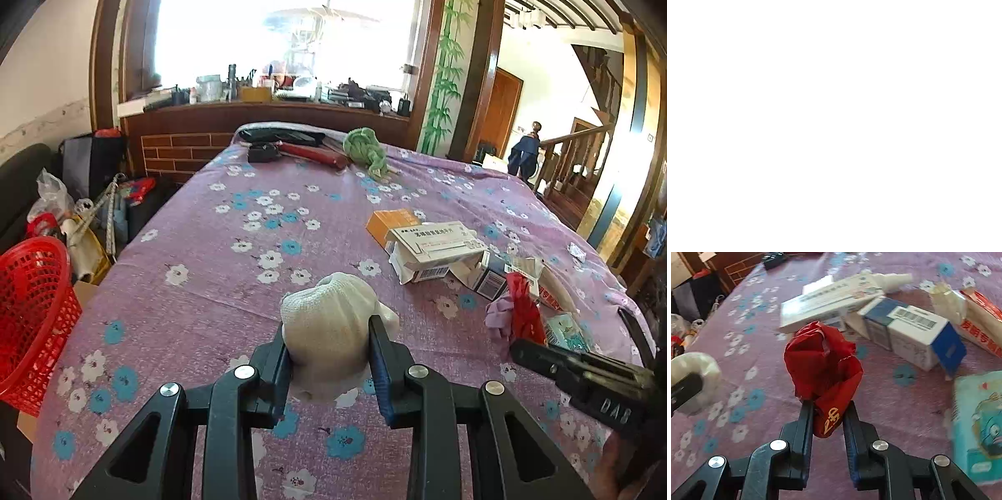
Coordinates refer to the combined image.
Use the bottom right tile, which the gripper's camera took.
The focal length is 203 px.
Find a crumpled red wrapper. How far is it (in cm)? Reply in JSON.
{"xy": [823, 363], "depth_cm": 11.7}
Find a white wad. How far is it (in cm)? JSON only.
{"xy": [690, 360], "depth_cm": 16.5}
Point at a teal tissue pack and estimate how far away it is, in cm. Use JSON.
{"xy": [992, 419], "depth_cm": 9.0}
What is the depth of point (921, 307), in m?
0.21
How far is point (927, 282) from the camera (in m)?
0.24
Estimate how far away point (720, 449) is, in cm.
17.2
